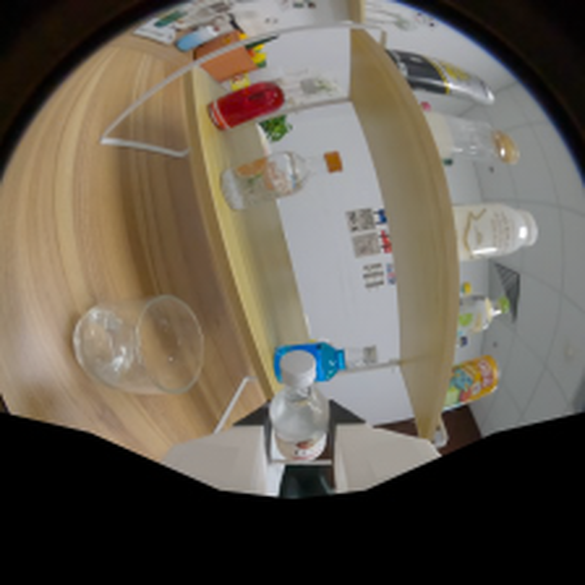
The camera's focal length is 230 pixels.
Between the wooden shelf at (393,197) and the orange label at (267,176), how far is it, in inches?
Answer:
6.4
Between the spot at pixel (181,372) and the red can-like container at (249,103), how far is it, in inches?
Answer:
8.8
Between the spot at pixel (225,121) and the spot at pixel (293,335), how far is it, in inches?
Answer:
10.5
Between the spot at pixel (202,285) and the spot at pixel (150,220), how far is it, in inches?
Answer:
5.9
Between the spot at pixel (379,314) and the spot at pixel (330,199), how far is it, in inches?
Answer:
45.1
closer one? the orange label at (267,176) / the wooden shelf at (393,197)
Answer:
orange label
